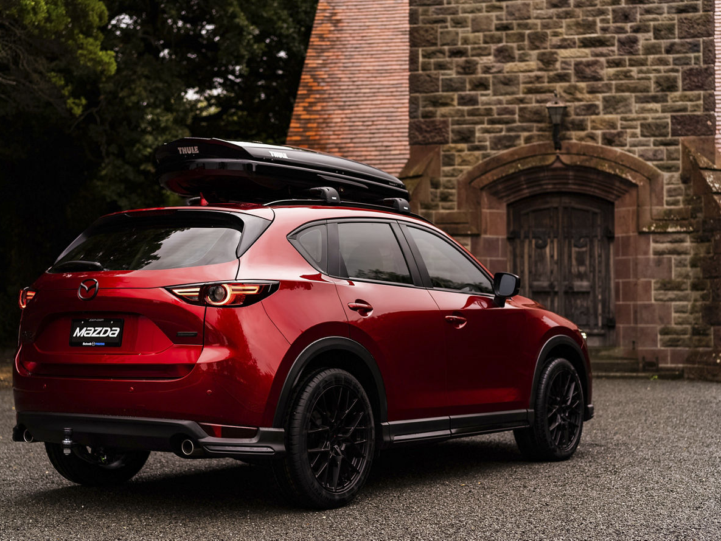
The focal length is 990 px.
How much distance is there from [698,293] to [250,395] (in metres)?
12.0

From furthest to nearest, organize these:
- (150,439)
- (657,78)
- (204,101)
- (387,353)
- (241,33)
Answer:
(204,101) → (241,33) → (657,78) → (387,353) → (150,439)

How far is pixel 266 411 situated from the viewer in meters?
5.13

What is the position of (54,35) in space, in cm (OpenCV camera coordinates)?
(-477, -366, 1542)

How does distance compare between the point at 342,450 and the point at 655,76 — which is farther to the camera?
the point at 655,76

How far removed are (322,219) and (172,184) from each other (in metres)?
1.11

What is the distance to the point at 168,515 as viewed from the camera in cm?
546

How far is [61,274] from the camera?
5.56 meters

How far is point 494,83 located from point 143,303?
1177cm

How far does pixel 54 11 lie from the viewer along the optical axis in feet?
46.6

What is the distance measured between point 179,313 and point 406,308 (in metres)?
1.67

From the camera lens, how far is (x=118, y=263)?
5442mm

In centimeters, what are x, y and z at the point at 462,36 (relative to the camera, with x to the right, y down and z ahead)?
(166, -379, 1603)

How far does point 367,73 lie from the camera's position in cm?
2058

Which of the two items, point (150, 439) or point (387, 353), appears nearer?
point (150, 439)

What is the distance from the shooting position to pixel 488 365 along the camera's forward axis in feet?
22.5

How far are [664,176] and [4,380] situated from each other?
1097 centimetres

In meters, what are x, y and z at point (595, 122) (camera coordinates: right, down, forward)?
(3.75, -2.36, 15.75)

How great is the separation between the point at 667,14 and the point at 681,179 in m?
2.61

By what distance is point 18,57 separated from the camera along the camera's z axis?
1717 cm

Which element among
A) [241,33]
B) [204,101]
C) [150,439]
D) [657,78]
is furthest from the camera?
[204,101]

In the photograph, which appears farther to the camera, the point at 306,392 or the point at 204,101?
the point at 204,101

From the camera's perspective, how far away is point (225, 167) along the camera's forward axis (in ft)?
19.4
